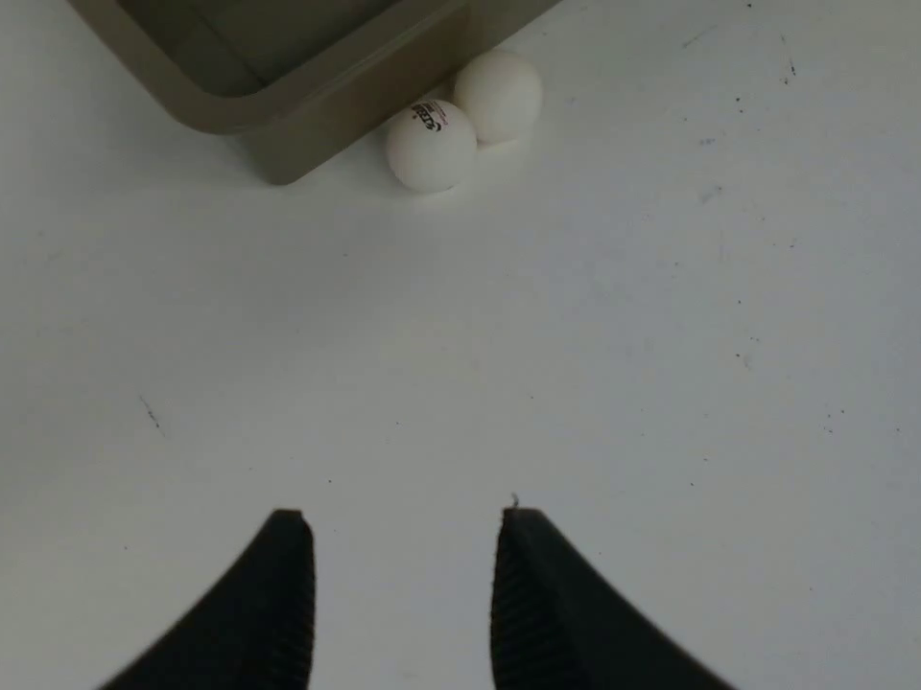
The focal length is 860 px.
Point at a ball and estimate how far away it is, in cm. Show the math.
Location: (497, 92)
Edges: (478, 57), (524, 132)
Apparent size = √((524 − 478)² + (132 − 57)²) = 88 px
Physical size ≈ 3.9 cm
Distance from the camera = focal length × physical size / apparent size = 860 × 3.9 / 88 = 38.1 cm
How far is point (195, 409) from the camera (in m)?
0.36
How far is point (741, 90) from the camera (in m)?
0.41
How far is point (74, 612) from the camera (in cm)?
33.0
